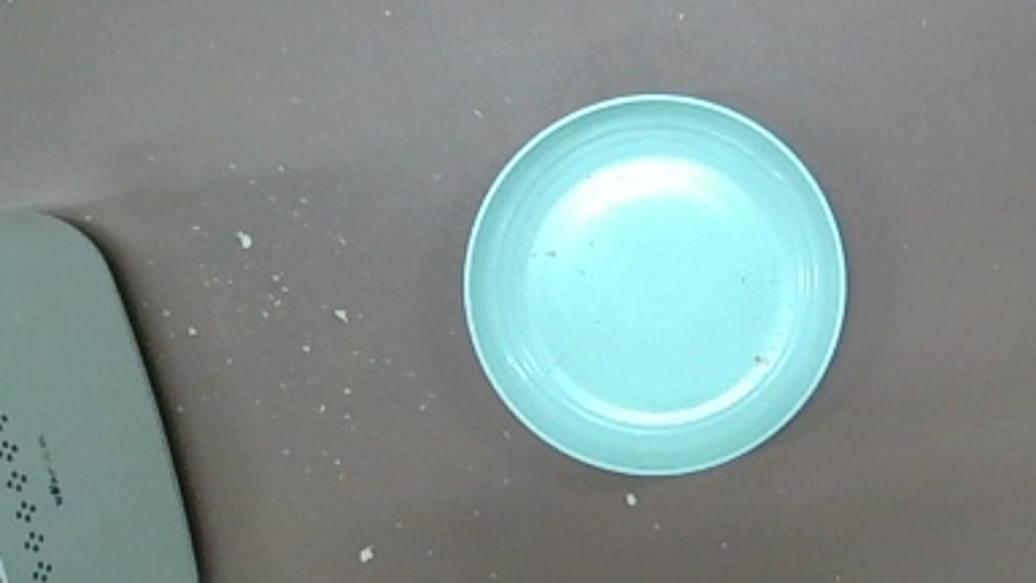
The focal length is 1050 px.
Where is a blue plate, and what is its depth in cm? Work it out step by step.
Pixel: (654, 260)
Endpoints: (485, 200), (823, 369)
Size in the image = sqrt((823 - 485)^2 + (369 - 200)^2) = 378 px
Actual size: about 19.7 cm
Distance = focal length * actual size / size in the image = 1050 * 19.7 / 378 = 54.7 cm
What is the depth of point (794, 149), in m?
0.557
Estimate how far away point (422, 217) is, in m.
0.558
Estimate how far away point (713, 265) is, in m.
0.555
